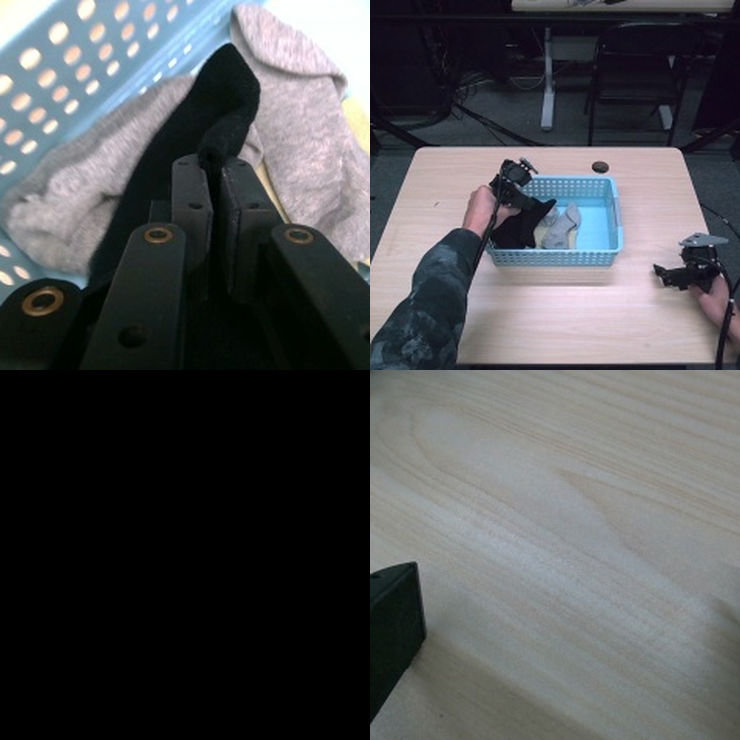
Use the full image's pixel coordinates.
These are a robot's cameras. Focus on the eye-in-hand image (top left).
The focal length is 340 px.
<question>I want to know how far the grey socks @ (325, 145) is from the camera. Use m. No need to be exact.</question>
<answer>0.18</answer>
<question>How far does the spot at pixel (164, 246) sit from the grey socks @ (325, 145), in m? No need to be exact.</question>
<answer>0.13</answer>
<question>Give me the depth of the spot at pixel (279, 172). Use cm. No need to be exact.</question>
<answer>18</answer>
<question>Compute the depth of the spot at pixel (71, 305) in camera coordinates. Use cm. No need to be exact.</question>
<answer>6</answer>
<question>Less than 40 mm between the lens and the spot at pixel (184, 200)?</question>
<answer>Nope.</answer>
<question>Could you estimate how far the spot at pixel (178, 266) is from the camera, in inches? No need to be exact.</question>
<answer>3</answer>
